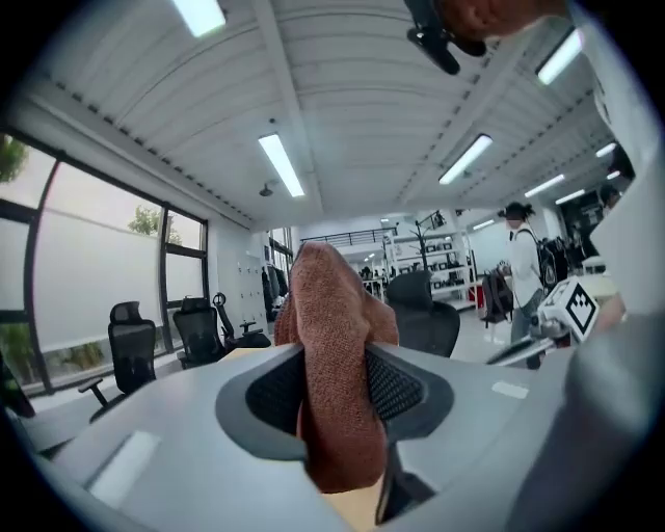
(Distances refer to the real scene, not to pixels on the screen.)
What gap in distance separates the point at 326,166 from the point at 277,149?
1025 mm

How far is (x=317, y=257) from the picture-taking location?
4.48 inches

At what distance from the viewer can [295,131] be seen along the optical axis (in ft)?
4.118

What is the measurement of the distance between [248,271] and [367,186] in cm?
273.7

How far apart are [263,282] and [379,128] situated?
3.655 meters

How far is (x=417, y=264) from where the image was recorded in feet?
9.972

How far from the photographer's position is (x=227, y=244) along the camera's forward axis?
2.633 metres

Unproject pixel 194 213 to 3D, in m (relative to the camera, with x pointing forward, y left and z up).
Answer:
(2.046, 2.275, 0.872)

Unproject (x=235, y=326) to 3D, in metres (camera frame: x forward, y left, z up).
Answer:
(2.168, 1.527, -0.967)

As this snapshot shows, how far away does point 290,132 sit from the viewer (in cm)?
140.4

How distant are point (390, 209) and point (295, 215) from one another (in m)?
2.215

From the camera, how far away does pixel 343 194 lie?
3031 mm

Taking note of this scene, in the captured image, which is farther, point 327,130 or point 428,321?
point 327,130

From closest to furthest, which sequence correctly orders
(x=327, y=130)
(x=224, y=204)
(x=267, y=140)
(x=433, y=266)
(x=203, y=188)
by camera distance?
(x=267, y=140), (x=327, y=130), (x=203, y=188), (x=224, y=204), (x=433, y=266)

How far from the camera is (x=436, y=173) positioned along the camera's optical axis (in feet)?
7.594

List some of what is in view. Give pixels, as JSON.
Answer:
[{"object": "cloth", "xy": [333, 343]}]

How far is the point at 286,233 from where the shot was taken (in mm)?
5025
